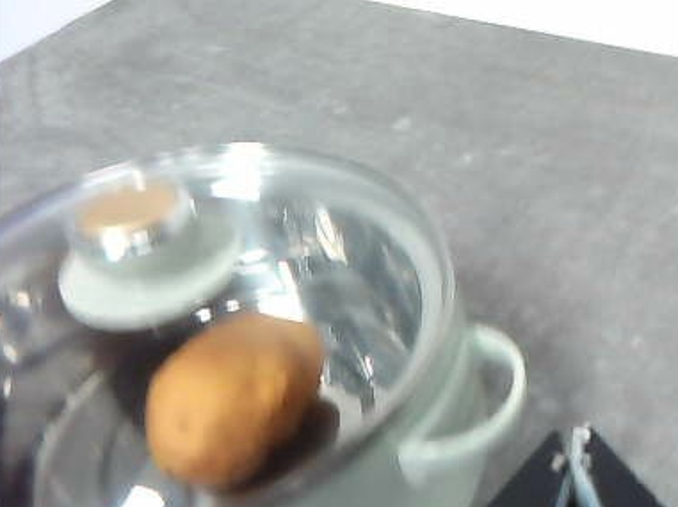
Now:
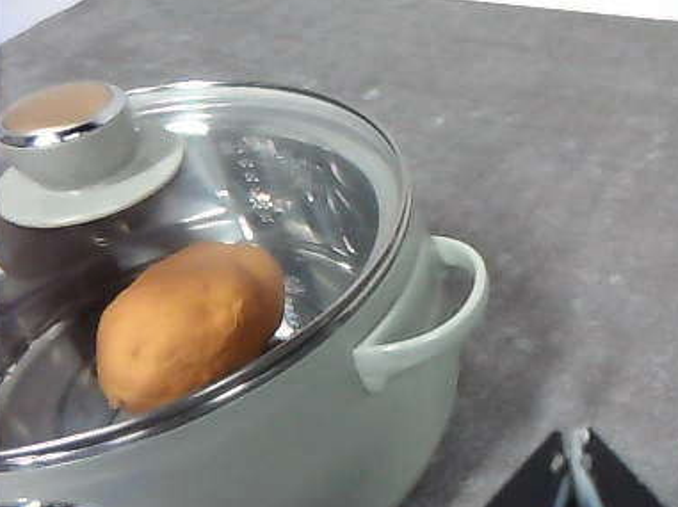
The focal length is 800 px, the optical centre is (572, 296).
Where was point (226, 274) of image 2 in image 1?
[271, 347]
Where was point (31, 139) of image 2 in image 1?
[100, 237]
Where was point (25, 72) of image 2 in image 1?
[58, 77]
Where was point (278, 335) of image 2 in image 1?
[317, 398]
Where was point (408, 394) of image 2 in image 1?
[444, 478]
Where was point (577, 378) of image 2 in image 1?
hidden
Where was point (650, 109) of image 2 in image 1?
[675, 157]
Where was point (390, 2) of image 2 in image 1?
[420, 22]
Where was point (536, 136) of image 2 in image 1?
[563, 180]
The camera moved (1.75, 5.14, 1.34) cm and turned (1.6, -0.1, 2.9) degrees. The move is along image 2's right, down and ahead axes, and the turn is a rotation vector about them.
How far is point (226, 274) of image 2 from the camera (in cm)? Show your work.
Match in image 1: (271, 347)
Lens distortion: small
With the camera's turn undone = (271, 347) rotated by (-1.6, 0.1, -2.9) degrees = (275, 385)
Disparity in y = 385 - 274 = 111 px
Pixels from centre = 385 - 296 = 89 px
Depth = (focal length × move down - pixels from centre × move ahead) / disparity = (800 × 5.14 - 89 × 1.34) / 111 = (4112 - 119.26) / 111 = 3992.74 / 111 = 36.0 cm
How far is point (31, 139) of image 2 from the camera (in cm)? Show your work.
Match in image 1: (100, 237)
Lens distortion: small
With the camera's turn undone = (100, 237) rotated by (-1.6, 0.1, -2.9) degrees = (101, 283)
Disparity in y = 283 - 139 = 144 px
Pixels from centre = 283 - 296 = -13 px
Depth = (focal length × move down - pixels from centre × move ahead) / disparity = (800 × 5.14 - (-13) × 1.34) / 144 = (4112 - (-17.42)) / 144 = 4129.42 / 144 = 28.7 cm
